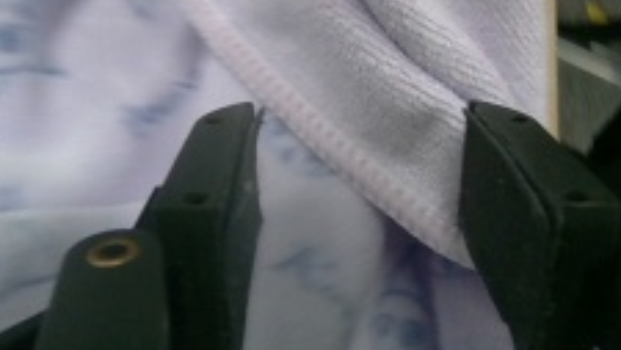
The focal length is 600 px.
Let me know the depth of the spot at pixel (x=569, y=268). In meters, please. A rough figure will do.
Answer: ~0.07 metres.
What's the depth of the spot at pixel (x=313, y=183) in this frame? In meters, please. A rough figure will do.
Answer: ~0.13 metres.
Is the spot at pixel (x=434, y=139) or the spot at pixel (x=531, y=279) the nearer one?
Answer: The spot at pixel (x=531, y=279).
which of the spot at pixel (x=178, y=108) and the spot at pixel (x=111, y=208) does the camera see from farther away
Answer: The spot at pixel (x=178, y=108).
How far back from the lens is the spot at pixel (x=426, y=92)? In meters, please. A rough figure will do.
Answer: ~0.12 metres.
